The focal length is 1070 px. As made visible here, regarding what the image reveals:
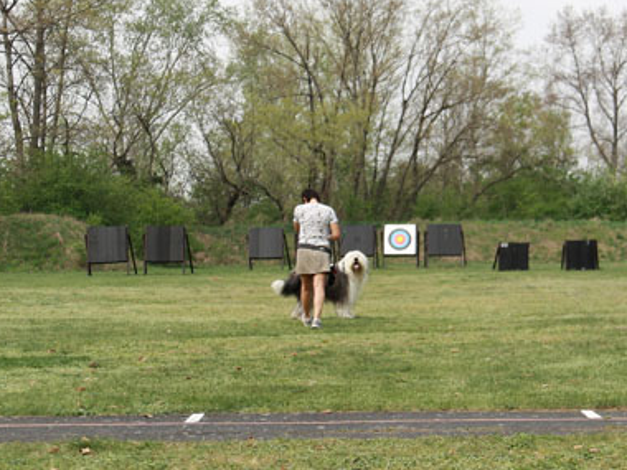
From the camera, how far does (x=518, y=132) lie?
182ft

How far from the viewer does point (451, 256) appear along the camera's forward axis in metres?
38.2

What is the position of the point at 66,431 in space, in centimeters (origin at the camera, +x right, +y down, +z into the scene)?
(-150, 120, 663)

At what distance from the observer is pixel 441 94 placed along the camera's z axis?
174 feet

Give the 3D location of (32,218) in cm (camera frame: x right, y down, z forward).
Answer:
(-902, -52, 3520)

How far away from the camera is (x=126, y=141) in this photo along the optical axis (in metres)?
49.7

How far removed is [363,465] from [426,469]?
330mm

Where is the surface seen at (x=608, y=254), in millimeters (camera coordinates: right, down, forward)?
(11837, 787, 42324)

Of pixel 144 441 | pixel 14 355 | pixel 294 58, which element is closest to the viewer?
pixel 144 441

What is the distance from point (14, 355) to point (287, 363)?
9.16ft

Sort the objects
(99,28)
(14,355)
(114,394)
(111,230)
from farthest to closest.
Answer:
(99,28)
(111,230)
(14,355)
(114,394)

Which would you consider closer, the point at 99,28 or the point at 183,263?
the point at 183,263

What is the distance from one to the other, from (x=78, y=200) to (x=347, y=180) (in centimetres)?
1789

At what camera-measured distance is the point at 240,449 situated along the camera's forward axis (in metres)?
5.97

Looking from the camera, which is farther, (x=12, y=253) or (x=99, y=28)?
(x=99, y=28)

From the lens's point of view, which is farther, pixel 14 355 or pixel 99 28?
pixel 99 28

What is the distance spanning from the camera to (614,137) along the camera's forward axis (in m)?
62.4

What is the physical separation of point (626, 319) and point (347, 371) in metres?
5.94

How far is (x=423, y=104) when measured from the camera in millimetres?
53533

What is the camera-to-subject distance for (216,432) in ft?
21.5

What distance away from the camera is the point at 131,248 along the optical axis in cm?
3192

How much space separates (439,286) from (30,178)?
68.6 ft

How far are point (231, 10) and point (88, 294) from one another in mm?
31289
